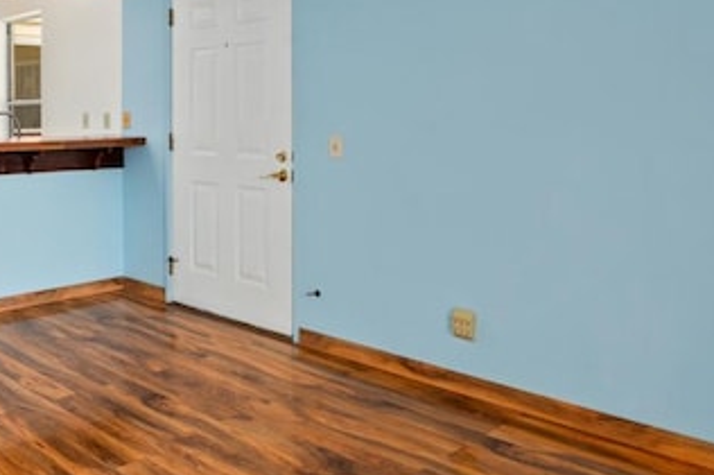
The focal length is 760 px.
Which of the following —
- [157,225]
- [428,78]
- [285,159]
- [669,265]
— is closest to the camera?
[669,265]

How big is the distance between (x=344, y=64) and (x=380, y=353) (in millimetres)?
1478

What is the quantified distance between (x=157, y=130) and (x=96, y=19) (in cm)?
120

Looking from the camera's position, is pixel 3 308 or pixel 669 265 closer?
pixel 669 265

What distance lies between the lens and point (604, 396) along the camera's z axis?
3.13 metres

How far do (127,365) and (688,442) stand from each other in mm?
2511

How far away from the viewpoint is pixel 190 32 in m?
4.66

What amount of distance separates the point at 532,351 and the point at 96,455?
5.90 feet

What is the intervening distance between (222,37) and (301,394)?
7.28 feet

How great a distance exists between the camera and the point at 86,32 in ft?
18.4

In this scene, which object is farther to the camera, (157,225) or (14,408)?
(157,225)

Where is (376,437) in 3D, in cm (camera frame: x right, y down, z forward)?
(7, 77, 308)

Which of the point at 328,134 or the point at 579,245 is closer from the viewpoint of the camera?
the point at 579,245

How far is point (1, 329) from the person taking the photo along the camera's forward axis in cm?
437

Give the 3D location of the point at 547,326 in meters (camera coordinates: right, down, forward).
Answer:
(0.78, 0.36, 3.26)

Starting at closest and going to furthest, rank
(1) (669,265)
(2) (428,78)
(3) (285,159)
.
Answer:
(1) (669,265) < (2) (428,78) < (3) (285,159)

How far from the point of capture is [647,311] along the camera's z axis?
3.00 m

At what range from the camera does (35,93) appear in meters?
6.88

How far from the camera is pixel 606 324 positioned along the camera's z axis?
10.2ft

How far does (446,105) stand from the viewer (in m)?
3.48

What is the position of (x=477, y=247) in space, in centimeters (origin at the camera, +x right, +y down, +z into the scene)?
(53, 4, 344)

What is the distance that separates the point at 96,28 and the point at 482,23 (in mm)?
3411

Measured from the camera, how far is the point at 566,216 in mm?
3158
